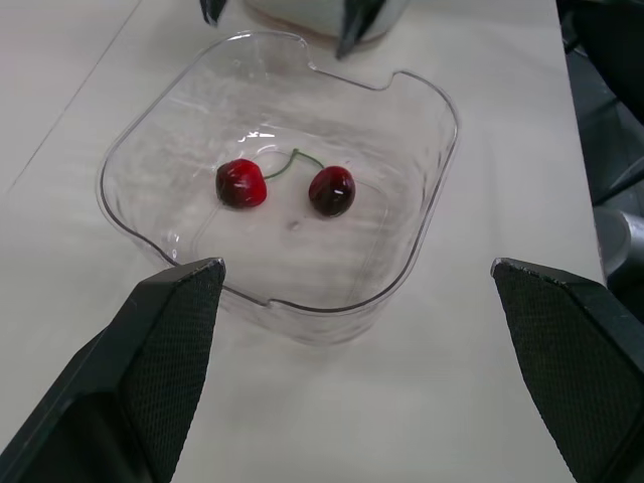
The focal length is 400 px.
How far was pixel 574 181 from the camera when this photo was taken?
11.23 inches

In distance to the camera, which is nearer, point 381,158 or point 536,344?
point 536,344

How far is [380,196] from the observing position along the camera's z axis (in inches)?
10.56

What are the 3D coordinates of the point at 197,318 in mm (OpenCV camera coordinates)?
(-27, 16, 83)

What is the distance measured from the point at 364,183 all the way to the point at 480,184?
8.1 centimetres

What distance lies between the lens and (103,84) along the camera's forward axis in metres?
0.307

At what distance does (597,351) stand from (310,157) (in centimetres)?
23.6

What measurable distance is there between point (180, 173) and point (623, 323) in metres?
0.246

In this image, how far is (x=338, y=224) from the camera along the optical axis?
0.256 metres

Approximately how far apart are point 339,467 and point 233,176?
16.7 centimetres

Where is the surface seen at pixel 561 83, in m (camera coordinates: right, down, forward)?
(0.205, -0.136, 0.341)

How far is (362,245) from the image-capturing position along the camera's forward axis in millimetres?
250

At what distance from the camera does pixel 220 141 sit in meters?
0.270

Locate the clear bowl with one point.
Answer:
(436, 186)

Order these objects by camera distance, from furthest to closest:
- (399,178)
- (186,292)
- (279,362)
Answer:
(399,178), (279,362), (186,292)

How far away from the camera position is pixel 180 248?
23.8 cm

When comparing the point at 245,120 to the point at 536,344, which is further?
the point at 245,120

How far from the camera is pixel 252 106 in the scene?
0.957ft
